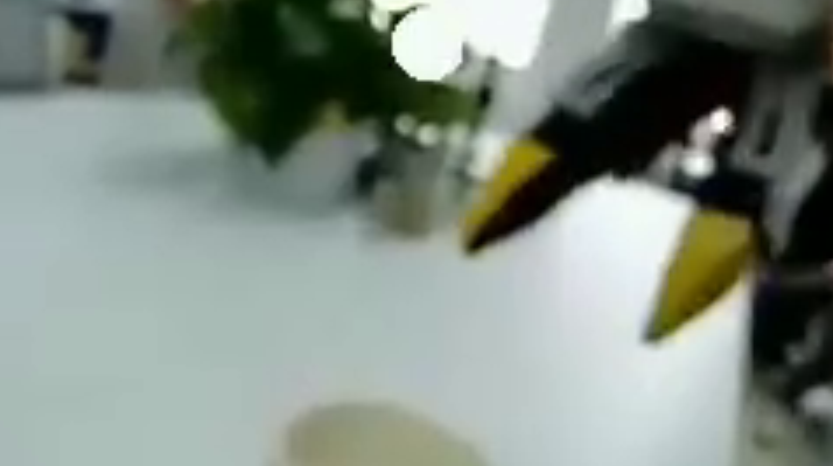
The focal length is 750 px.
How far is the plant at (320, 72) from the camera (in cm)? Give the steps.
Actual size ≈ 19.9 cm
Edges: (249, 146), (371, 21)
Apparent size = √((371 - 249)² + (146 - 21)²) = 175 px
Depth = focal length × actual size / apparent size = 750 × 19.9 / 175 = 85.3 cm
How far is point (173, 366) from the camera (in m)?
0.48
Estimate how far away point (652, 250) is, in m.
1.17
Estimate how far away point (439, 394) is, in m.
0.53
